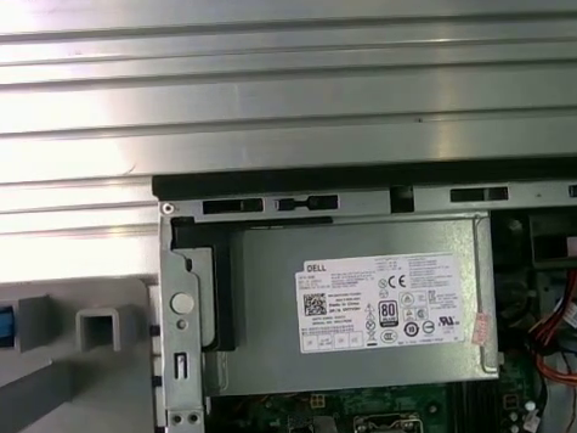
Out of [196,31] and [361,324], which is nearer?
[361,324]

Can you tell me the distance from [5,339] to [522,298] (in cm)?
37.4

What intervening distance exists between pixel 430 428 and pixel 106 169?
32.2cm

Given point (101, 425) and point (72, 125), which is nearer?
point (101, 425)

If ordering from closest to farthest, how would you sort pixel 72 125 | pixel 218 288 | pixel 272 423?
pixel 218 288 → pixel 272 423 → pixel 72 125

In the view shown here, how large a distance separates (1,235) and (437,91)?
0.37 meters

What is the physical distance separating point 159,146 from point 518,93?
296 mm

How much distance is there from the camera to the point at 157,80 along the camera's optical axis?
1.286 feet

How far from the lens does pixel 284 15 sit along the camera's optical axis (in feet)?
1.31

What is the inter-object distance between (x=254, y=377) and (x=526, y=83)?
336mm

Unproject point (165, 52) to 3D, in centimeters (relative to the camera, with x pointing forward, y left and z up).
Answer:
(39.4, 9.9, 13.2)

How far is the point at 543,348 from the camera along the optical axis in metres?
0.32

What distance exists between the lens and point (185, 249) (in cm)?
20.9

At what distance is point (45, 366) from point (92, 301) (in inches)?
2.27

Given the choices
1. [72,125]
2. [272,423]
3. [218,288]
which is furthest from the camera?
[72,125]

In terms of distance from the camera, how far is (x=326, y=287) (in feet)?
0.73

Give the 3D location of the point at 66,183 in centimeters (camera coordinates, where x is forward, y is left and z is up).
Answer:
(38.2, 17.7, 2.6)

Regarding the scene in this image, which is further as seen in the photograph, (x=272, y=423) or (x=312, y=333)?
(x=272, y=423)

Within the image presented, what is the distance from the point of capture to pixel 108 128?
1.271 ft

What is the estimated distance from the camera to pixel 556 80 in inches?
15.85

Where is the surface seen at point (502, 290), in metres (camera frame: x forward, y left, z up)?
(0.372, -0.167, -0.058)

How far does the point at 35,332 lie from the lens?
346mm

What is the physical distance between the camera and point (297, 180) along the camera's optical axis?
21.5 centimetres
